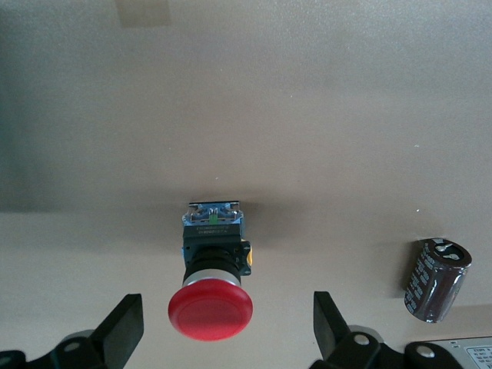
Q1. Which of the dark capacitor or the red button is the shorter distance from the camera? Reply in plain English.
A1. Comparing the dark capacitor and the red button, the smaller distance from the camera belongs to the red button.

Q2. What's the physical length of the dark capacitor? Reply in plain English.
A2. End to end, the dark capacitor spans about 2.5 inches.

